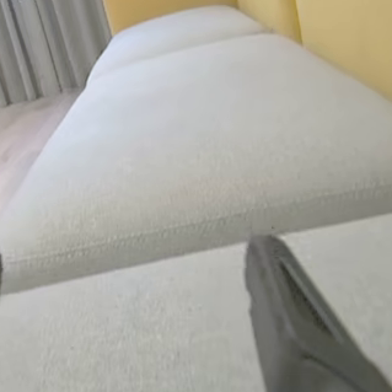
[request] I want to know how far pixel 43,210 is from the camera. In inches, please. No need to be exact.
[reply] 28
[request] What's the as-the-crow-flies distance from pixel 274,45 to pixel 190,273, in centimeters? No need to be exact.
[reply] 101
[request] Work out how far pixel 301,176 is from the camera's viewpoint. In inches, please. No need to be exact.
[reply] 25
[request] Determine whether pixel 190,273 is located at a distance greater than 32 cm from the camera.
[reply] yes
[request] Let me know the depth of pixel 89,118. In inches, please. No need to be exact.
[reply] 43
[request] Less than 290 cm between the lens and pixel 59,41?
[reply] no
